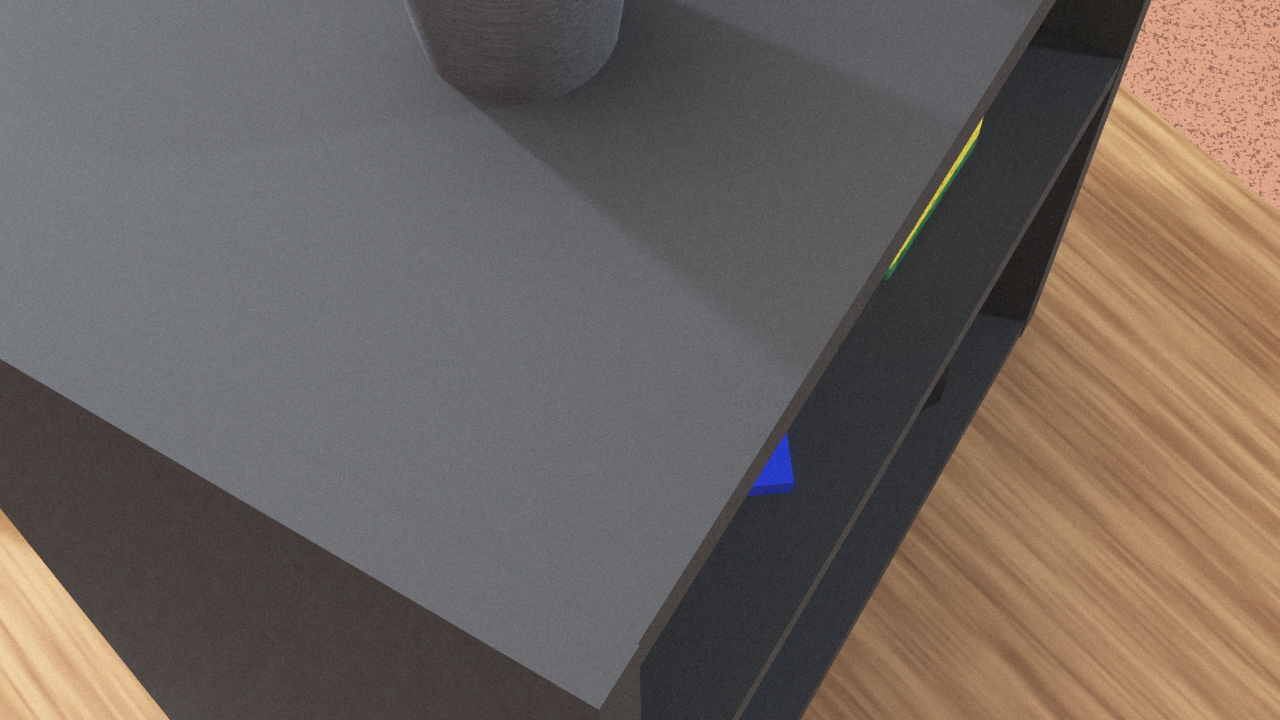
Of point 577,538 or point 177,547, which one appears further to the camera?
point 177,547

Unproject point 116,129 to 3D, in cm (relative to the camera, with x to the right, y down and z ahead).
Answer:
(-11.5, -5.1, 39.1)

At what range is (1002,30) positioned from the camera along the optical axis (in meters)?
0.402

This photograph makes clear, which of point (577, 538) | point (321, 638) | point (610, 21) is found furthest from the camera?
point (321, 638)

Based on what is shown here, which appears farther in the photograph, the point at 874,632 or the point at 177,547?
the point at 874,632

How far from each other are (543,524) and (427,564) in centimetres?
2.4

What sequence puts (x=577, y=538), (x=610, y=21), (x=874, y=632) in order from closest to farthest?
(x=577, y=538) < (x=610, y=21) < (x=874, y=632)

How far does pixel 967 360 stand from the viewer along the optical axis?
78.9 cm

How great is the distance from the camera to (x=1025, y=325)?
2.640 ft

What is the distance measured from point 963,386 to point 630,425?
0.452 m

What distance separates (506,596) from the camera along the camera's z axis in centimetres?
33.7

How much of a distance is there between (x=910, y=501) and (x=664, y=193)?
403 millimetres

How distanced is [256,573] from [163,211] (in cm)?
8.2

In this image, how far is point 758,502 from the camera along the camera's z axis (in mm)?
552

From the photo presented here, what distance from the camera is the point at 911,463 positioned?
2.510 feet

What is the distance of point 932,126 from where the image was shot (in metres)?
0.389

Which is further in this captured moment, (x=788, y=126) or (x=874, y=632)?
(x=874, y=632)

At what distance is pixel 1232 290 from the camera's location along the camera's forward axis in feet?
2.697

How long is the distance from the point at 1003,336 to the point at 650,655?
326mm

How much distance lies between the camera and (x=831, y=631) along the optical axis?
729mm

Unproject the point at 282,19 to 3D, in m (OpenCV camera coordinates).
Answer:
(-0.082, -0.078, 0.405)

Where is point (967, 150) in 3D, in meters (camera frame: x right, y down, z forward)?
(0.112, -0.071, 0.604)

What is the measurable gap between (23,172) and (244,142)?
0.048 meters
